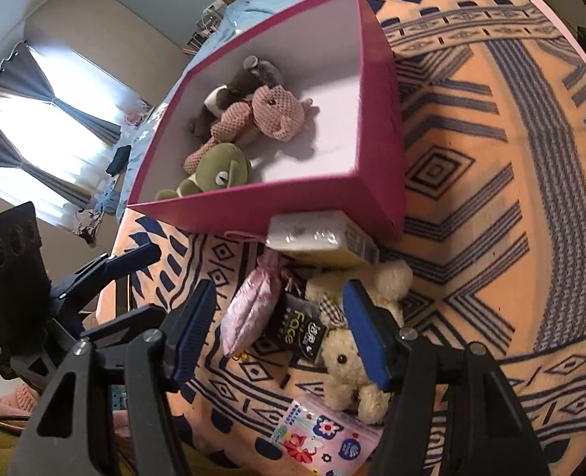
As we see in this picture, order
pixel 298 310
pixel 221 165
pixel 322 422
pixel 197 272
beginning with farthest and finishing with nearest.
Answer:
pixel 197 272 → pixel 221 165 → pixel 298 310 → pixel 322 422

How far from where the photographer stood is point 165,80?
80.26 inches

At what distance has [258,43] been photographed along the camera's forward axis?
0.843 ft

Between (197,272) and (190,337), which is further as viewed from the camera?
(197,272)

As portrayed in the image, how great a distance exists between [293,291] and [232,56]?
315mm

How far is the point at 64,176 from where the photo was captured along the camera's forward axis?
5.298 ft

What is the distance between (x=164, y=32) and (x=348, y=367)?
3142mm

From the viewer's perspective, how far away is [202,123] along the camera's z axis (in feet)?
1.04

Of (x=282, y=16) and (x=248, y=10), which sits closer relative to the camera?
(x=282, y=16)

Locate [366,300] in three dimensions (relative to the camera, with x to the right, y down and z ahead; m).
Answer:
(0.030, 0.026, 0.100)

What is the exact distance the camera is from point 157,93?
6.593 feet

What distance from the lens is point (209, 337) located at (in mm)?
267

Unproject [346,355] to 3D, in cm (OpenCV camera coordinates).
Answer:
(3.5, 7.6, 15.0)

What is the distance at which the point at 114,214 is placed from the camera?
5.889ft

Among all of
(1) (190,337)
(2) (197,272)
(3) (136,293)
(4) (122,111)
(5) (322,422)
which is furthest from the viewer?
(4) (122,111)

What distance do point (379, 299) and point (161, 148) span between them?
12.75 inches

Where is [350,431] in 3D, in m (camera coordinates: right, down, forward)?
(0.042, 0.135, 0.138)

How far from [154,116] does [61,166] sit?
4.894ft

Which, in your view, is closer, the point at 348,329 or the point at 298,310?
the point at 348,329

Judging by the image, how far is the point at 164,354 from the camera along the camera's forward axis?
6.8 centimetres

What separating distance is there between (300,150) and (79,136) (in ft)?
8.53

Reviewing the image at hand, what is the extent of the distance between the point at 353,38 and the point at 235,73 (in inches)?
7.08

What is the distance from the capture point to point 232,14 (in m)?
1.13
